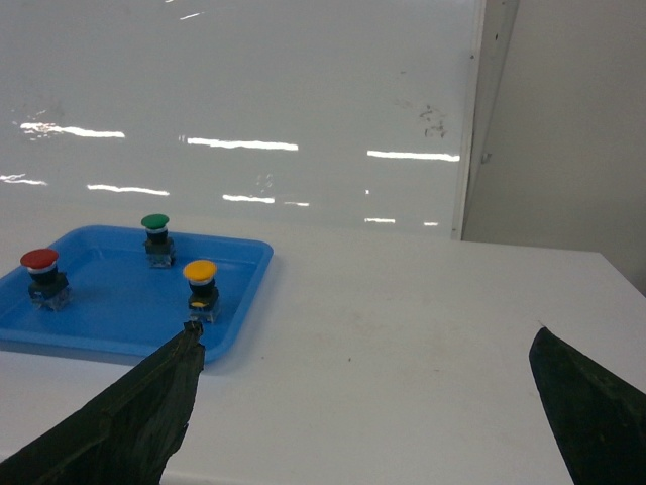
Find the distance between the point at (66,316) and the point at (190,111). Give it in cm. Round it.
44 cm.
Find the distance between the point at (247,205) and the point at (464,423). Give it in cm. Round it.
54 cm.
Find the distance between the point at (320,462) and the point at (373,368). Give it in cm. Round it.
13 cm.
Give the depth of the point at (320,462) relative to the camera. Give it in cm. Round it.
37 cm.
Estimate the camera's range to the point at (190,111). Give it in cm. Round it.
77 cm.
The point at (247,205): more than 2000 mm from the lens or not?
No.
